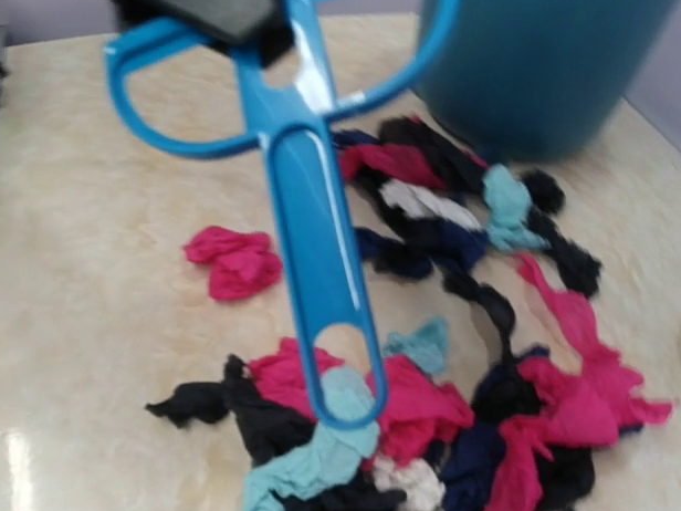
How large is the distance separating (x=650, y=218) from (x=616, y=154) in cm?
9.7

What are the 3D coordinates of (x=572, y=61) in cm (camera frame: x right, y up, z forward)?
(18.3, 15.3, 41.3)

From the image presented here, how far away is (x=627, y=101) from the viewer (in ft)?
2.249

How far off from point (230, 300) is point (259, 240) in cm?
4.6

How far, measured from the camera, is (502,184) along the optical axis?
43.8cm

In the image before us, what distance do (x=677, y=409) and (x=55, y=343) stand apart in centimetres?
42.7

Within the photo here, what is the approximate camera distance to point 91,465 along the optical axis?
0.284m

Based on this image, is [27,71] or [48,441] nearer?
[48,441]

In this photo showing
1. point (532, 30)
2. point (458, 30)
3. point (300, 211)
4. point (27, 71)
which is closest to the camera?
point (300, 211)

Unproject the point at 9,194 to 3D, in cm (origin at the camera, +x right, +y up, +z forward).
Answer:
(-26.1, 4.9, 40.5)

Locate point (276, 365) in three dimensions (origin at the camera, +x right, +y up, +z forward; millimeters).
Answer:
(-37, -64, 322)

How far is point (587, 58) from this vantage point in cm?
41.0

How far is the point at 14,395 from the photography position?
0.301 metres

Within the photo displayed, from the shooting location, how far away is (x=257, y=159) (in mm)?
470

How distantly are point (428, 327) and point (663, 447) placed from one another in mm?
185

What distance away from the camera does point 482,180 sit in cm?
44.8

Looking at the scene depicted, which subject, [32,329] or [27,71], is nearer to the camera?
[32,329]

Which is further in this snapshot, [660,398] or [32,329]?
[660,398]

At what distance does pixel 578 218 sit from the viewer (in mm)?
485

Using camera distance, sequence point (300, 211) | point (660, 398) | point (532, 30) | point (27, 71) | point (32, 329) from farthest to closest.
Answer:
1. point (27, 71)
2. point (532, 30)
3. point (660, 398)
4. point (32, 329)
5. point (300, 211)

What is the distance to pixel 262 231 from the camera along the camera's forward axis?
417 millimetres

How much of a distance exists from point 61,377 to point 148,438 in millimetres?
68

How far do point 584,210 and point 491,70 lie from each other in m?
0.158
